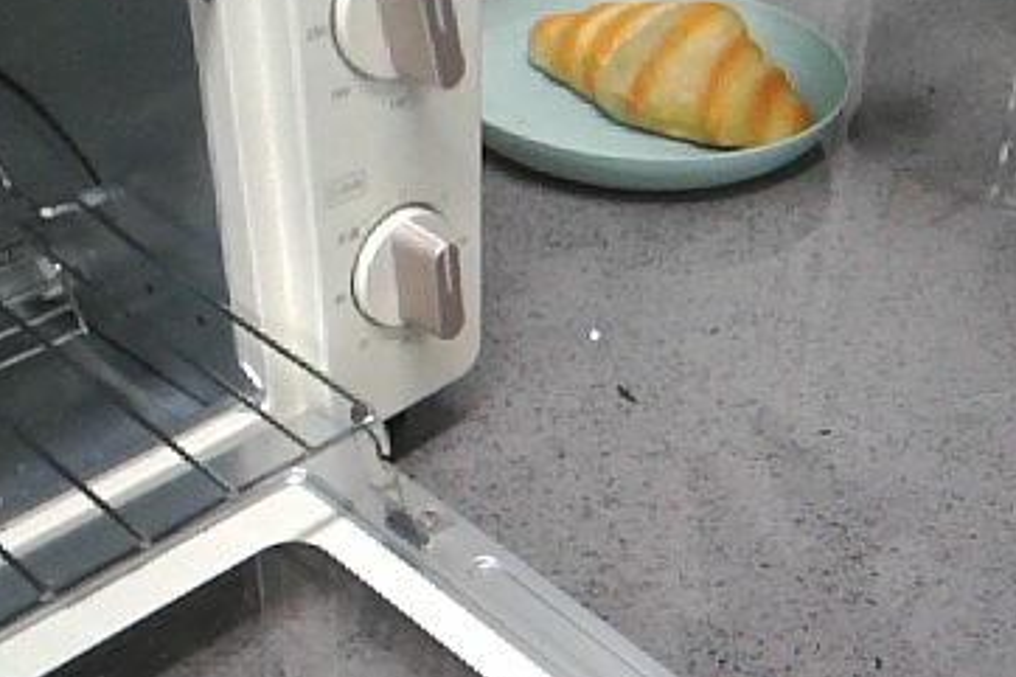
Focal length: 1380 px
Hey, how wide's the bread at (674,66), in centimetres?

6.3 centimeters

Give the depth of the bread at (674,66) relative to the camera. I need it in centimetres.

62.0 centimeters

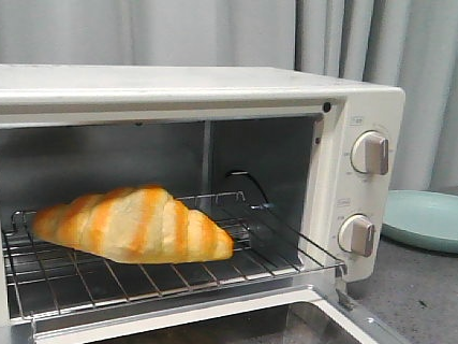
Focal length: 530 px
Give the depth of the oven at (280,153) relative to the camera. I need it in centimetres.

49.3 centimeters

